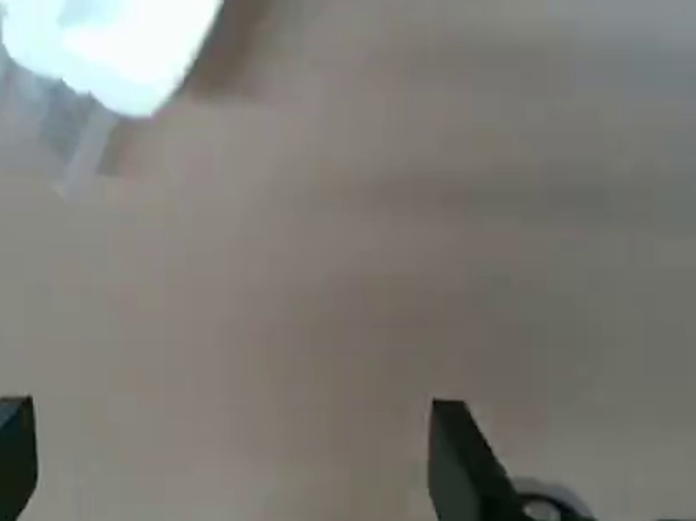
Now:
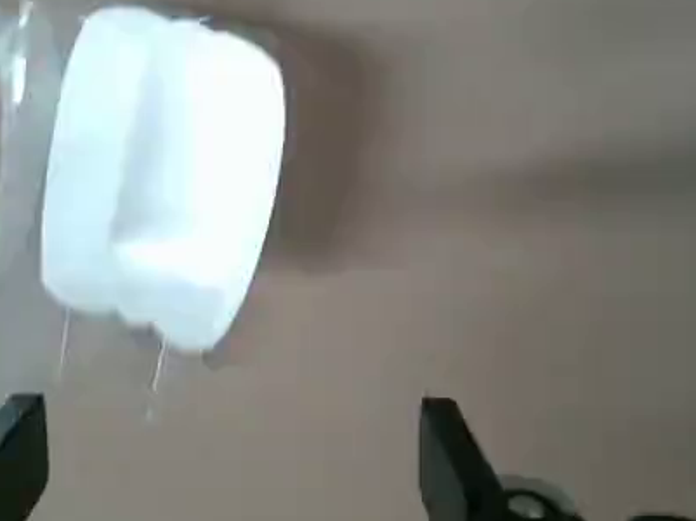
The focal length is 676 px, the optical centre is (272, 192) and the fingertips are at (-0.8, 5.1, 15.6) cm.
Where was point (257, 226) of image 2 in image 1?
[195, 33]
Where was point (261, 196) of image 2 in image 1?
[204, 4]
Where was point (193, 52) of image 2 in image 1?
out of view
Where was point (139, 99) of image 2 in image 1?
out of view
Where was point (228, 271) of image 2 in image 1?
[158, 68]
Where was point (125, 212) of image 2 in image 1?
out of view
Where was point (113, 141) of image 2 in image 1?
out of view
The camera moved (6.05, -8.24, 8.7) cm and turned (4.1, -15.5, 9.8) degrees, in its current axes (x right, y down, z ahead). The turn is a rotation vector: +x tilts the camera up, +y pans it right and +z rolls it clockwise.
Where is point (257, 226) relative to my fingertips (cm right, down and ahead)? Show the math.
Same point in image 1: (195, 33)
Lens distortion: small
Corrected for the turn = (195, 33) rotated by (-4.1, 15.5, -9.8) degrees = (356, 83)
Shift in y = 83 - 226 = -143 px
Pixels from centre = 83 - 192 = -109 px
Depth = (focal length × move down - pixels from centre × move ahead) / shift = (676 × (-8.24) - (-109) × 8.7) / (-143) = (-5570.24 - (-948.3)) / (-143) = -4621.94 / (-143) = 32.3 cm
Right of the camera = (x - centre x) × depth / focal length = (257 - 272) × 32.3 / 676 = -0.7 cm
Down from the camera = (y - centre y) × depth / focal length = (226 - 192) × 32.3 / 676 = 1.6 cm
Offset = (right, down, depth) - fingertips = (-0.7, 1.6, 32.3) - (-0.8, 5.1, 15.6) = (0.1, -3.5, 16.7) cm
Between the fingers? no
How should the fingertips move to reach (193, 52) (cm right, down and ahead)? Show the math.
Same point in image 1: out of view, so can't triangulate
Depth ≈ 31.3 cm
Right of the camera = (x - centre x) × depth / focal length = (193 - 272) × 31.3 / 676 = -3.7 cm
Down from the camera = (y - centre y) × depth / focal length = (52 - 192) × 31.3 / 676 = -6.5 cm
Offset = (right, down, depth) - fingertips = (-3.7, -6.5, 31.3) - (-0.8, 5.1, 15.6) = (-2.9, -11.6, 15.7) cm
Between the fingers? no
